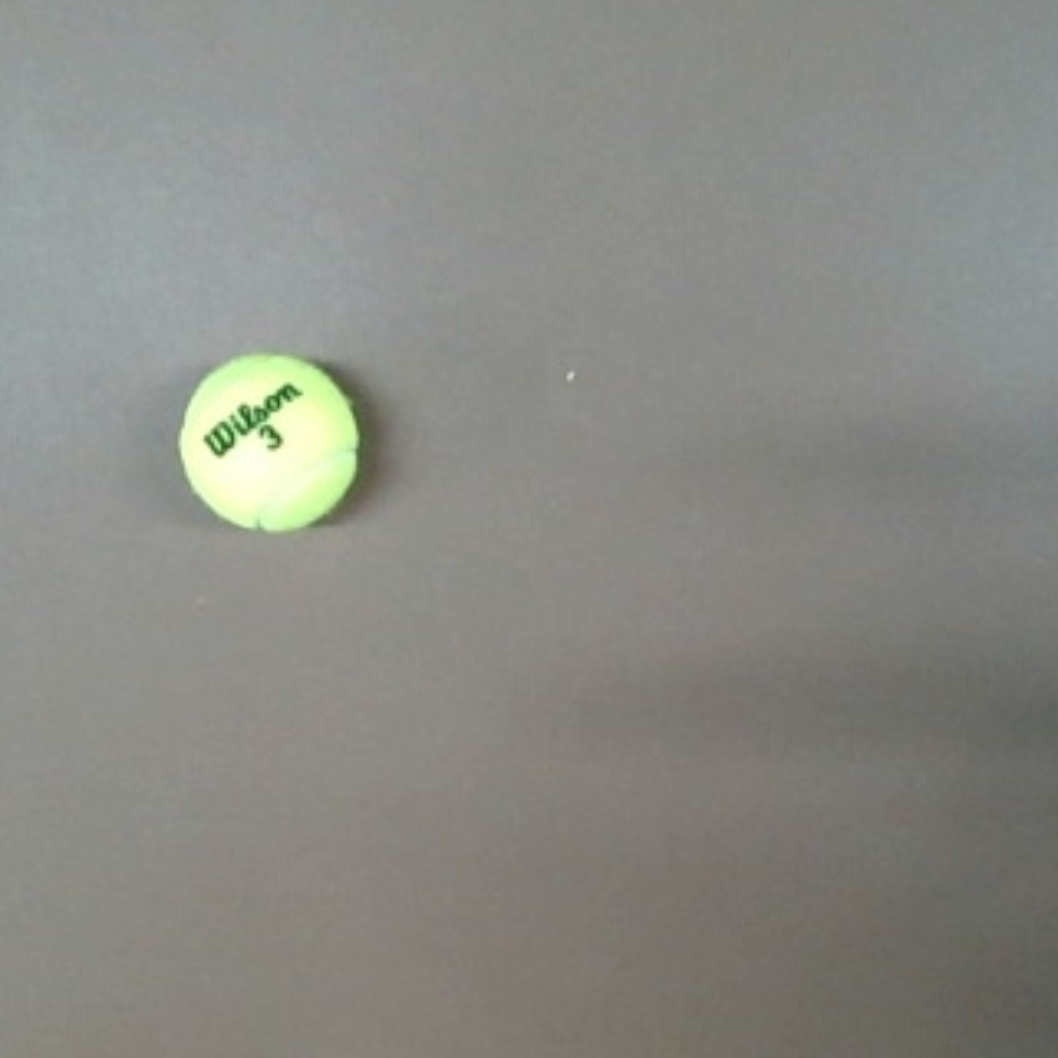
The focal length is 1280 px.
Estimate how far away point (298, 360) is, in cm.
52.7
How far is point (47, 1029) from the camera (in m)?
0.606
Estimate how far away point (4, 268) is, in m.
0.522
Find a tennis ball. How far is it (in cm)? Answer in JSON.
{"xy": [271, 423], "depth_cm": 47.9}
